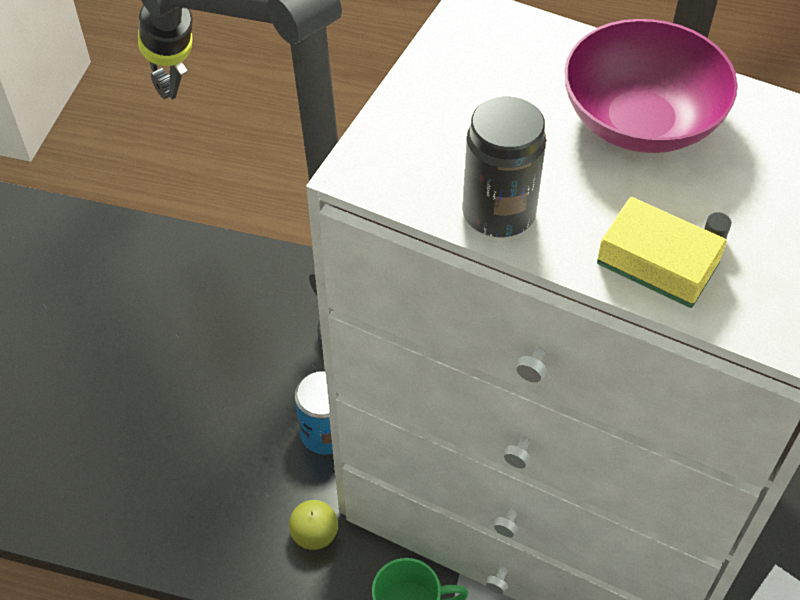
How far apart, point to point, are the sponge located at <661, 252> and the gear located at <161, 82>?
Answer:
About 1.0 meters.
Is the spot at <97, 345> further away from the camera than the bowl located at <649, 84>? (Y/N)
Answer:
Y.
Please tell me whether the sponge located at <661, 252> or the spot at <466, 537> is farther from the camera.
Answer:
The spot at <466, 537>.
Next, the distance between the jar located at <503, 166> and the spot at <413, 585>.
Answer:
About 0.8 meters.
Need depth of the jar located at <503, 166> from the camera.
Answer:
About 1.0 meters.
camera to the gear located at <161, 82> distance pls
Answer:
About 1.8 meters.
